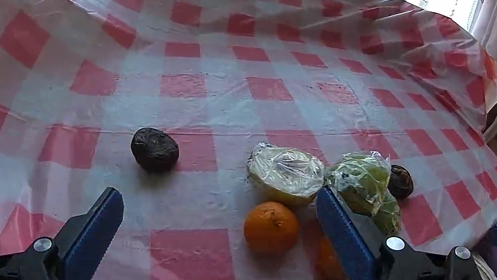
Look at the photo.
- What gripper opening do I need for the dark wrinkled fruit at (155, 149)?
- Maybe 4.1 cm.
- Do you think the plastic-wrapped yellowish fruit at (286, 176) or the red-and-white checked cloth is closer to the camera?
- The plastic-wrapped yellowish fruit, I think.
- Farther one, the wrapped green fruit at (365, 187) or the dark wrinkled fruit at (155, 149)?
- The dark wrinkled fruit, it's more distant.
